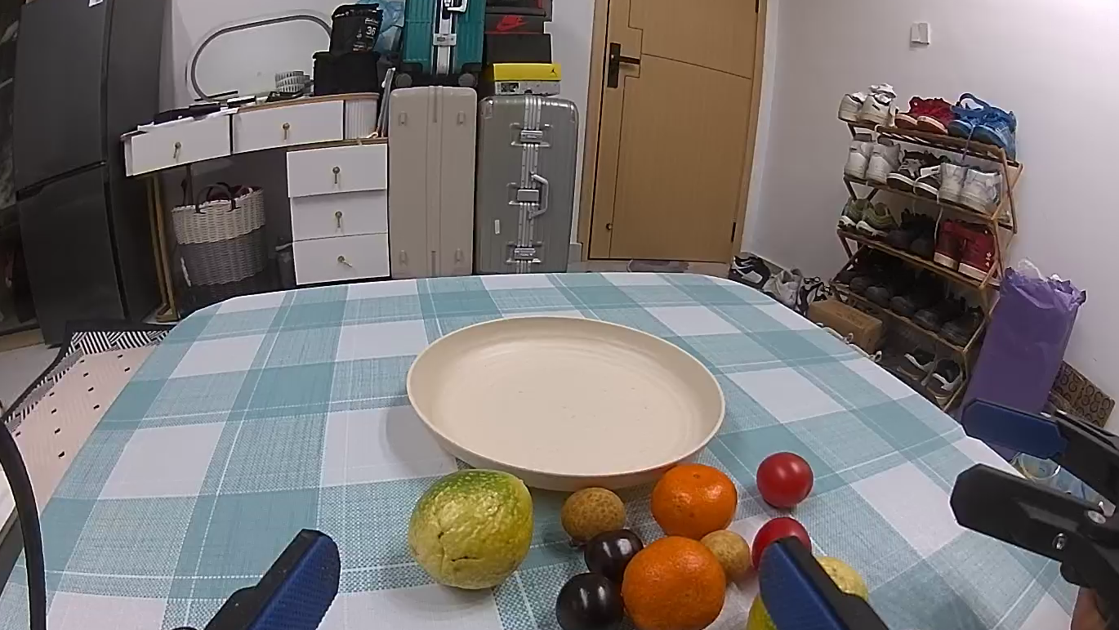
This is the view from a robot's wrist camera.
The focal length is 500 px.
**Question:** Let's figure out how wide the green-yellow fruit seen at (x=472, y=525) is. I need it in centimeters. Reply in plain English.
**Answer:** Side to side, the width of the green-yellow fruit seen at (x=472, y=525) is about 4.8 centimeters.

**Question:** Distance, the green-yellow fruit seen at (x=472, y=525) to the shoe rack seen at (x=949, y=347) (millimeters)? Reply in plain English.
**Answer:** Straight-line distance, the green-yellow fruit seen at (x=472, y=525) to the shoe rack seen at (x=949, y=347): 1709 millimeters.

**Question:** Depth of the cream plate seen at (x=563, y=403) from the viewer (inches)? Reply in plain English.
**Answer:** The cream plate seen at (x=563, y=403) sits 13.1 inches from the camera.

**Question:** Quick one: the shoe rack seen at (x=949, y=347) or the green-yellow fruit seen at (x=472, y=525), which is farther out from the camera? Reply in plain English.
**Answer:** Between the shoe rack seen at (x=949, y=347) and the green-yellow fruit seen at (x=472, y=525), the one that lies farther from the camera is the shoe rack.

